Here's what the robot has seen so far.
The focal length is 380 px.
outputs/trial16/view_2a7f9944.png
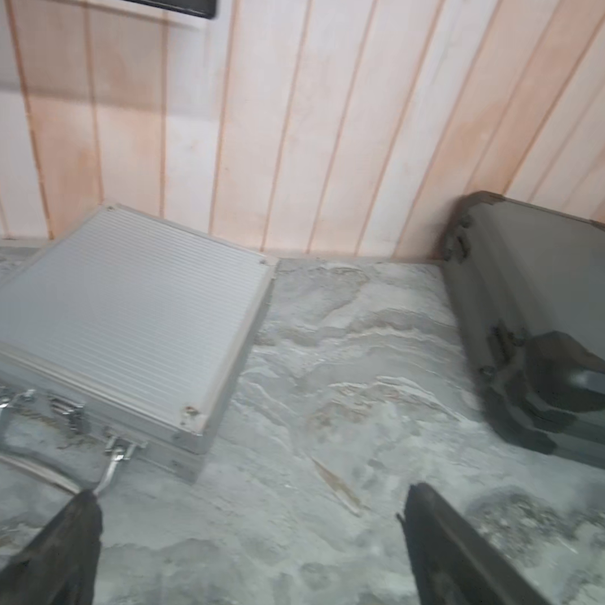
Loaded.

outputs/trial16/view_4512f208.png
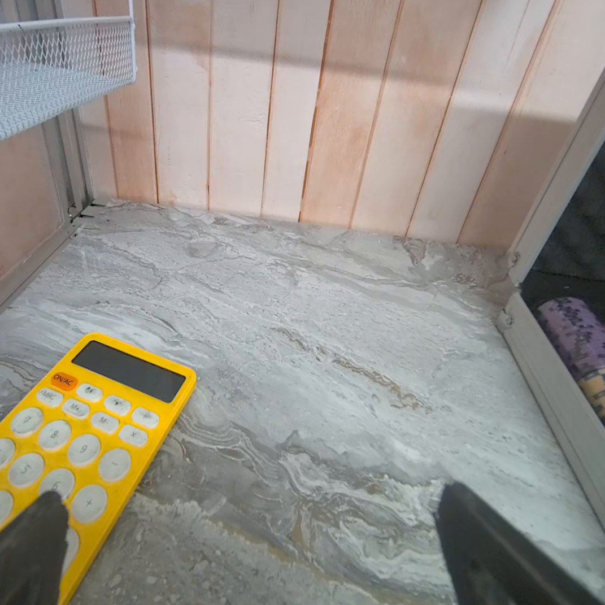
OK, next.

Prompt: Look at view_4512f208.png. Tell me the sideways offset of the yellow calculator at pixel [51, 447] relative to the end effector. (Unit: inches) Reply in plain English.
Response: Probably 4.2 inches left.

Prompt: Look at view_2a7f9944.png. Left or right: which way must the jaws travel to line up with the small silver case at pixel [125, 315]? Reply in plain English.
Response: The small silver case at pixel [125, 315]? left.

